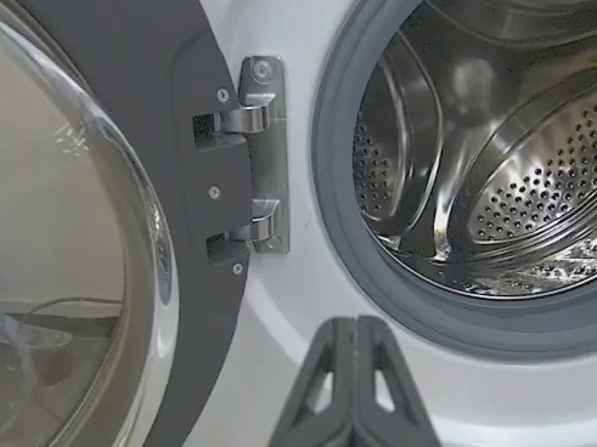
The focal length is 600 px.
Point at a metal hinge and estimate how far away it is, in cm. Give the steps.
Position in the image: (255, 118)
Endpoints: (249, 56), (256, 250)
Size in pixels = √((256 - 249)² + (250 - 56)²) = 194 px
Physical size ≈ 13.5 cm
Distance from the camera = focal length × physical size / size in pixels = 600 × 13.5 / 194 = 41.8 cm
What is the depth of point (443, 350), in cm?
49.2
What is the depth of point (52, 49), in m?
0.267
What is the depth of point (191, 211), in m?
0.352
